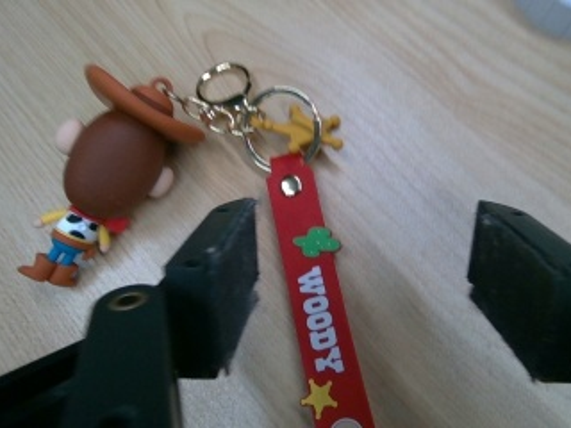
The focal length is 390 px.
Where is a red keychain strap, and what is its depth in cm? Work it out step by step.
Position in the image: (338, 400)
Edge pixels: (289, 298), (340, 288)
Span in pixels = √((340 − 289)² + (298 − 288)²) = 52 px
True span ≈ 1.6 cm
Distance from the camera = focal length × true span / span in pixels = 390 × 1.6 / 52 = 12.0 cm
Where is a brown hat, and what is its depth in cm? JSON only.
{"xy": [143, 102], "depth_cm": 12.3}
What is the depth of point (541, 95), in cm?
15.3
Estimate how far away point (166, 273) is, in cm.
6.9
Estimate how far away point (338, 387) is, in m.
0.113
